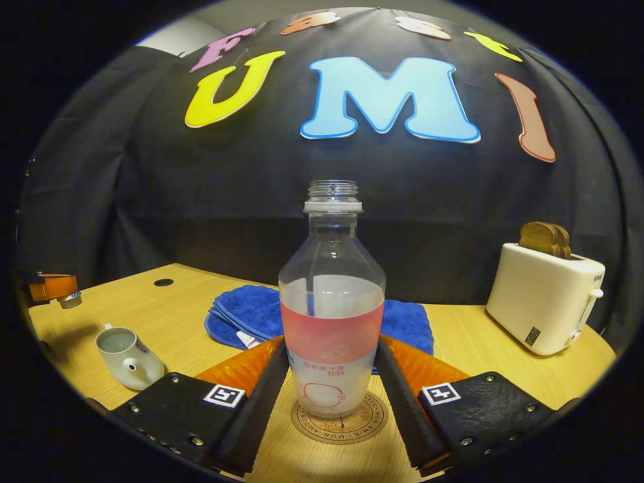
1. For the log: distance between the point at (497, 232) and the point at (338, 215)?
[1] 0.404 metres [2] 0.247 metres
1
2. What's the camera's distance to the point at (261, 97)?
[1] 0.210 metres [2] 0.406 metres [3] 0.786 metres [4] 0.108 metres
2
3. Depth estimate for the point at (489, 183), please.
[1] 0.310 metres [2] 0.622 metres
1
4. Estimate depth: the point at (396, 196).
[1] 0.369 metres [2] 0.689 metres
1
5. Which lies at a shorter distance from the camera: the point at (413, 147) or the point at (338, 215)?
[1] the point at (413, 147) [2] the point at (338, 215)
2
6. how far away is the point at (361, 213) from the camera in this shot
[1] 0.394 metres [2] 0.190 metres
1
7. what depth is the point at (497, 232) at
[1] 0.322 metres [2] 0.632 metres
1
